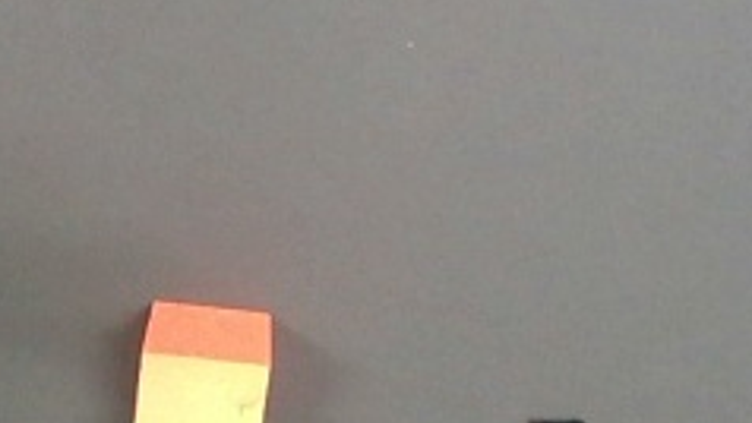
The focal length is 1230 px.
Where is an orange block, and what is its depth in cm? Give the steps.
Pixel: (203, 367)
Endpoints: (141, 386), (263, 400)
Apparent size = sqrt((263 - 141)^2 + (400 - 386)^2) = 123 px
Actual size ≈ 5.8 cm
Depth = focal length * actual size / apparent size = 1230 * 5.8 / 123 = 58.0 cm
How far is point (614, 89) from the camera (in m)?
0.60
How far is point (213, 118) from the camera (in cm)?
61.3
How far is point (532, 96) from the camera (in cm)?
60.7
